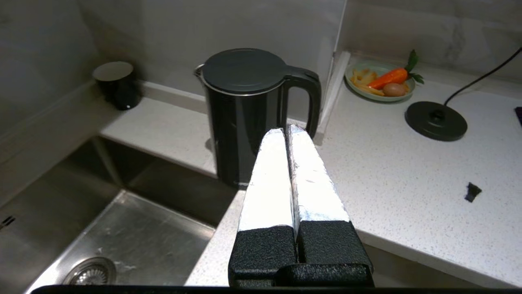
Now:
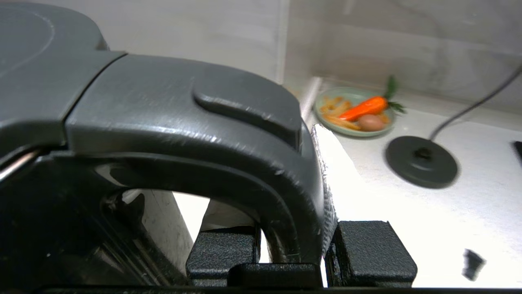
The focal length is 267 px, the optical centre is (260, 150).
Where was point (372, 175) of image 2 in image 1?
[395, 131]
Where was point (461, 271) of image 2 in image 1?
[463, 196]
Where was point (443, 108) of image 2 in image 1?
[456, 80]
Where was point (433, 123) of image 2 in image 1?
[447, 92]
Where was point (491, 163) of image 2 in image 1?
[494, 124]
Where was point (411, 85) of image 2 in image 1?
[429, 59]
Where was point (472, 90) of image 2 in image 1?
[483, 63]
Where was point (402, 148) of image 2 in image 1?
[420, 110]
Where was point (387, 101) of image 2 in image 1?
[408, 72]
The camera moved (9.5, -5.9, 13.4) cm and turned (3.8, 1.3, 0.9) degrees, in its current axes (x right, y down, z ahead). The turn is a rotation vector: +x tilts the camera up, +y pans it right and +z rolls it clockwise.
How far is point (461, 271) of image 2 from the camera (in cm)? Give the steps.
Same point in image 1: (463, 196)
Lens distortion: small
Corrected for the turn = (463, 196) rotated by (-3.8, -1.3, -0.9) degrees = (457, 210)
Shift in y = 210 - 271 = -61 px
Pixels from centre = 210 - 150 = 60 px
Depth = (focal length * move down - pixels from centre * move ahead) / shift = (267 * (-5.9) - 60 * 13.4) / (-61) = (-1575.3 - 804) / (-61) = -2379.3 / (-61) = 39.0 cm
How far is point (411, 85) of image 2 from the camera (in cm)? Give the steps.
Same point in image 1: (429, 59)
Lens distortion: small
Corrected for the turn = (429, 59) rotated by (-3.8, -1.3, -0.9) degrees = (416, 77)
Shift in y = 77 - 85 = -8 px, too small to triangulate
Depth by eye ~ 68.2 cm
